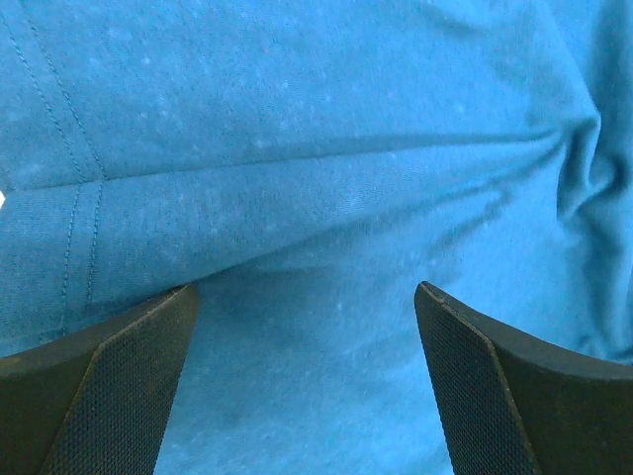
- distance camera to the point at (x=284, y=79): 160 mm
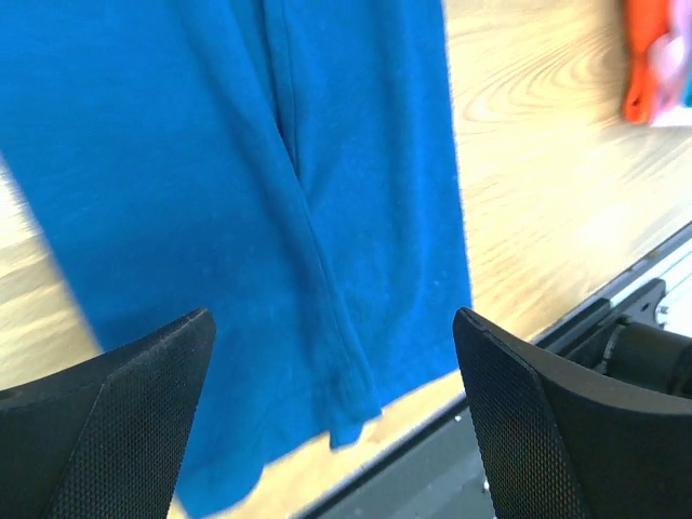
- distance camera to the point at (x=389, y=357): 254 mm
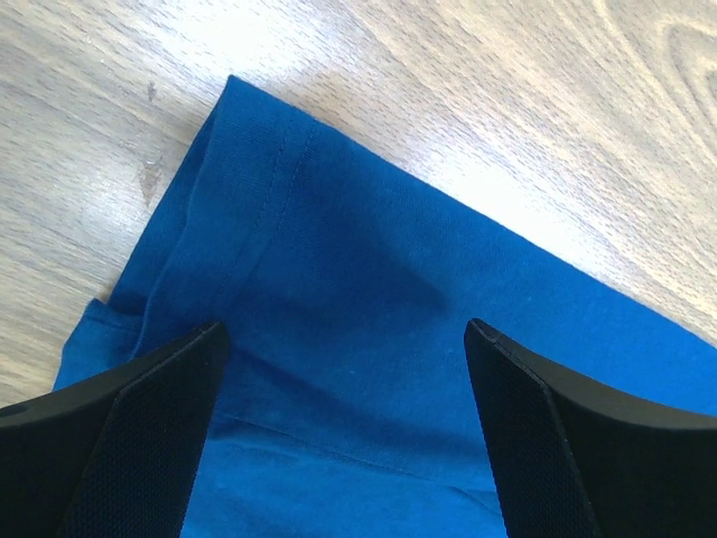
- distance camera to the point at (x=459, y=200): 153 mm
